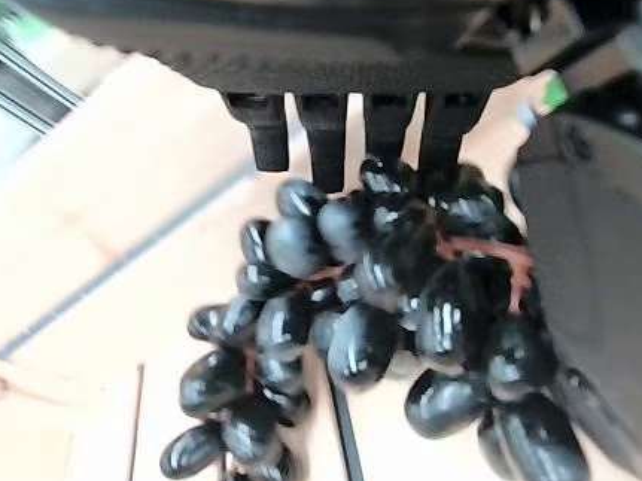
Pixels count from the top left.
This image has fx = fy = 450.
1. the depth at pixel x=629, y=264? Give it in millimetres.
Around 78 millimetres.
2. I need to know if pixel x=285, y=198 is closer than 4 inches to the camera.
Nope.
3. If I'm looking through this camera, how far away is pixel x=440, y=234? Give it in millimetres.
Around 139 millimetres.
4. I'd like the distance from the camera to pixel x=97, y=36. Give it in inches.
Around 2.5 inches.
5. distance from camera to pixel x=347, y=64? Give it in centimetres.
Around 7.2 centimetres.
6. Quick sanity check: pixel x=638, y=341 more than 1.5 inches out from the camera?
Yep.
